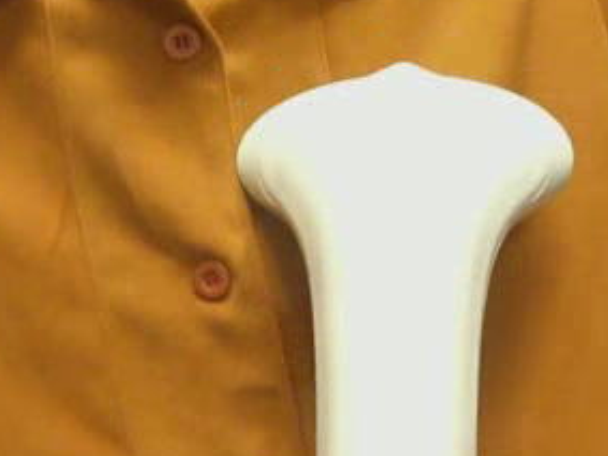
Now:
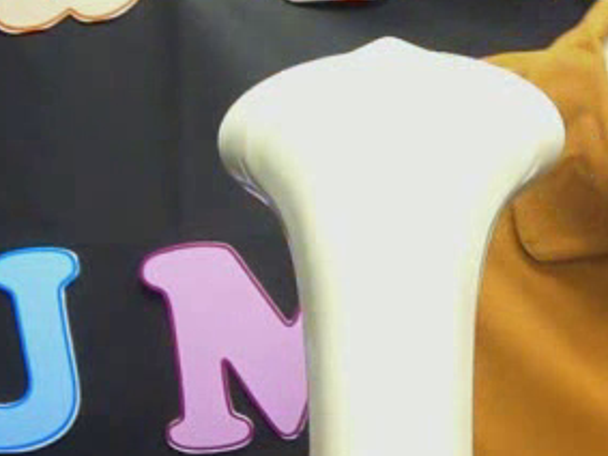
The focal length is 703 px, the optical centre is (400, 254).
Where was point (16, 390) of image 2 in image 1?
out of view
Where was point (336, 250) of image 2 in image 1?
moved
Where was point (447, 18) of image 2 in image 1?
out of view
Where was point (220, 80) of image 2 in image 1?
out of view
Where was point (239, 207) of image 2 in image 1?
out of view
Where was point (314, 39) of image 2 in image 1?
out of view
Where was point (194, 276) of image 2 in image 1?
out of view
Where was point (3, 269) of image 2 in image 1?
out of view
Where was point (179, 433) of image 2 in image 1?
out of view
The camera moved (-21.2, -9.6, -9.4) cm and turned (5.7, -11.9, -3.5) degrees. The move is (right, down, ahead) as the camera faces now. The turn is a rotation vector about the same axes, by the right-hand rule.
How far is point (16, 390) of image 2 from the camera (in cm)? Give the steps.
In image 1: out of view, so can't triangulate
Depth by eye: about 81.5 cm
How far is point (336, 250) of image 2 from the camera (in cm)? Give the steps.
In image 1: it moved, so can't triangulate
Depth by eye: about 13.9 cm
